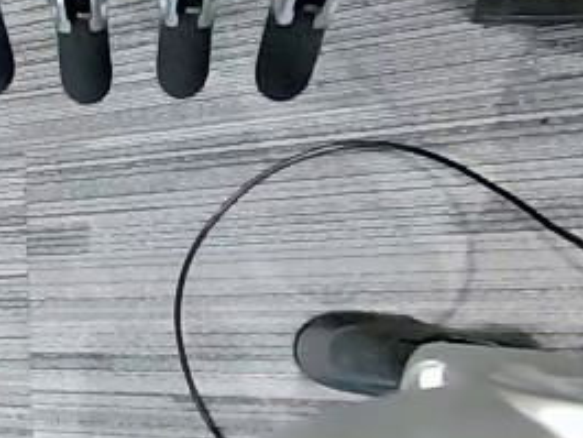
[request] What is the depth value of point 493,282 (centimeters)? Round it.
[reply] 64 cm
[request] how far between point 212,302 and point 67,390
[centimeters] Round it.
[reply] 17 cm
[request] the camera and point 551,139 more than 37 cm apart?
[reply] Yes
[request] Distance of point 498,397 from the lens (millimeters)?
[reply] 318 mm
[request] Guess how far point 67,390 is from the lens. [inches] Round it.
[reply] 26 in
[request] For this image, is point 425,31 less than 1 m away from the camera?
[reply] Yes
